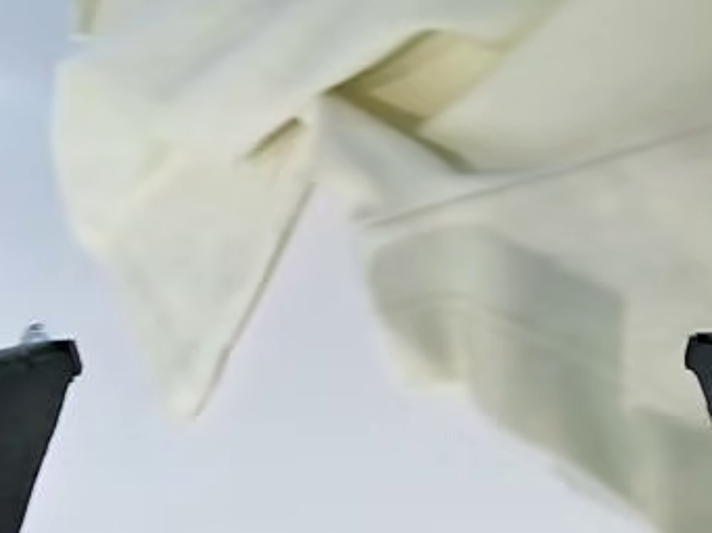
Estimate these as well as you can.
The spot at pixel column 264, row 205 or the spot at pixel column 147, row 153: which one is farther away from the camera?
the spot at pixel column 147, row 153
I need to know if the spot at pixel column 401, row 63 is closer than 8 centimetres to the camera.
nope
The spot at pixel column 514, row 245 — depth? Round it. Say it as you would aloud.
fourteen centimetres
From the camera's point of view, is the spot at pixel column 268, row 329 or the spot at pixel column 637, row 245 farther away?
the spot at pixel column 268, row 329
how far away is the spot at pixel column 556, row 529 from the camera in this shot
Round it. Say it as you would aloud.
twelve centimetres
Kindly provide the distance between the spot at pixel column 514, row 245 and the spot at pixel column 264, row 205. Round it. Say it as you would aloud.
eleven centimetres
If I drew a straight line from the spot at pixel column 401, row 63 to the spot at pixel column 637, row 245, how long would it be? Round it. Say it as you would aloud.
nine centimetres
